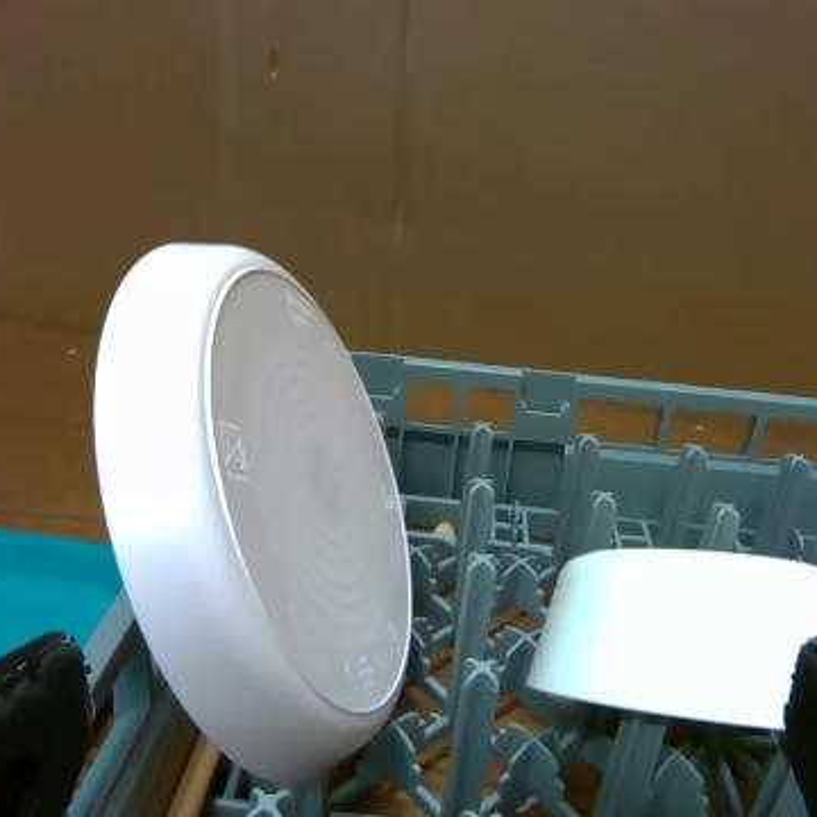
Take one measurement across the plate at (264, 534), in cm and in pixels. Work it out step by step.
Actual size ≈ 15.9 cm
Opposite edges: (182, 246), (322, 772)
Size in the image = √((322 - 182)² + (772 - 246)²) = 544 px
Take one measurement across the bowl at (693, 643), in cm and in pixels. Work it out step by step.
Actual size ≈ 5.1 cm
Opposite edges: (692, 719), (717, 551)
Size in the image = √((717 - 692)² + (719 - 551)²) = 170 px
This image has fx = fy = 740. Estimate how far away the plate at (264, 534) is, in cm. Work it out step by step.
Depth = focal length × actual size / size in the image = 740 × 15.9 / 544 = 21.6 cm
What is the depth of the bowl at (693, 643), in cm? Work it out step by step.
Depth = focal length × actual size / size in the image = 740 × 5.1 / 170 = 22.2 cm
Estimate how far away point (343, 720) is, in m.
0.212
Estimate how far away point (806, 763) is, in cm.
9.0
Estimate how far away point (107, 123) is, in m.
0.602
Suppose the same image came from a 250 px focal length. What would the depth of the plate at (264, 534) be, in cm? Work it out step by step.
Depth = focal length × actual size / size in the image = 250 × 15.9 / 544 = 7.3 cm
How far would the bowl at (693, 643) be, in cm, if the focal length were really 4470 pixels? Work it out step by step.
Depth = focal length × actual size / size in the image = 4470 × 5.1 / 170 = 134.1 cm
